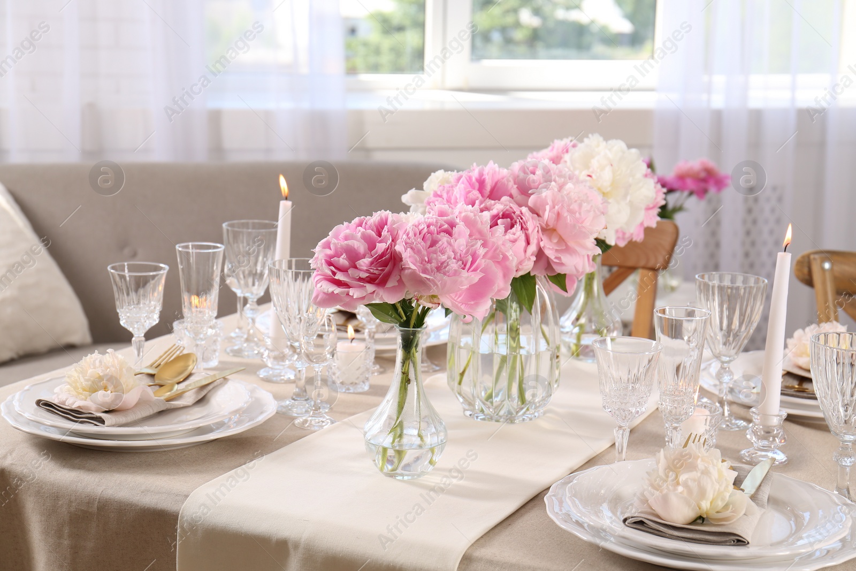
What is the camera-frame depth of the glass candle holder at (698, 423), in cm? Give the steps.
Edges: (716, 403), (706, 449)
Actual size parallel to the image plane ~ 5.7 cm
Apparent size = sqrt((716 - 706)**2 + (449 - 403)**2) = 47 px
Focal length ~ 820 px
Distance = focal length * actual size / apparent size = 820 * 5.7 / 47 = 99.4 cm
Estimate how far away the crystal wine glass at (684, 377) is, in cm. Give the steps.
Edges: (677, 306), (677, 447)
Actual size parallel to the image plane ~ 16.5 cm
Apparent size = 447 - 306 = 141 px
Distance = focal length * actual size / apparent size = 820 * 16.5 / 141 = 96.0 cm
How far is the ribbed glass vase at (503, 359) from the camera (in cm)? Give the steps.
Edges: (537, 281), (537, 417)
Actual size parallel to the image plane ~ 18.5 cm
Apparent size = 417 - 281 = 136 px
Distance = focal length * actual size / apparent size = 820 * 18.5 / 136 = 111.5 cm
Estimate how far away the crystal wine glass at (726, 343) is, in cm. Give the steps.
Edges: (731, 272), (731, 430)
Actual size parallel to the image plane ~ 21.6 cm
Apparent size = 430 - 272 = 158 px
Distance = focal length * actual size / apparent size = 820 * 21.6 / 158 = 112.1 cm
